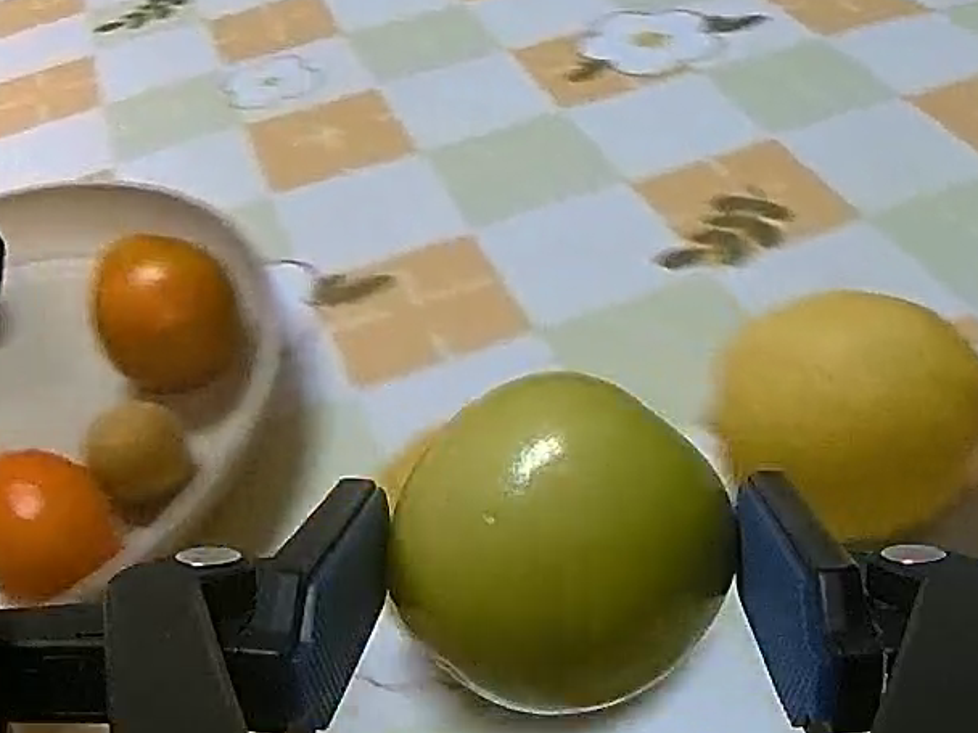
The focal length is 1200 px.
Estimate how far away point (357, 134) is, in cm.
44.6
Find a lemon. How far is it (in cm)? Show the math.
Pixel: (853, 393)
Opposite edges: (729, 342), (972, 472)
Apparent size = √((972 − 729)² + (472 − 342)²) = 276 px
True size ≈ 6.2 cm
Depth = focal length × true size ÷ apparent size = 1200 × 6.2 ÷ 276 = 27.0 cm
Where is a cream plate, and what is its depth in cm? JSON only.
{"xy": [39, 386], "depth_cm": 34.1}
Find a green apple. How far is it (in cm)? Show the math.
Pixel: (557, 568)
Opposite edges: (441, 429), (676, 663)
Apparent size = √((676 − 441)² + (663 − 429)²) = 332 px
True size ≈ 3.9 cm
Depth = focal length × true size ÷ apparent size = 1200 × 3.9 ÷ 332 = 14.1 cm
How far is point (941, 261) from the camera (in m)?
0.351
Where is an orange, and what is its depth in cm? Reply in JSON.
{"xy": [39, 523], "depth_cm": 25.8}
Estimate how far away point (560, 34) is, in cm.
49.4
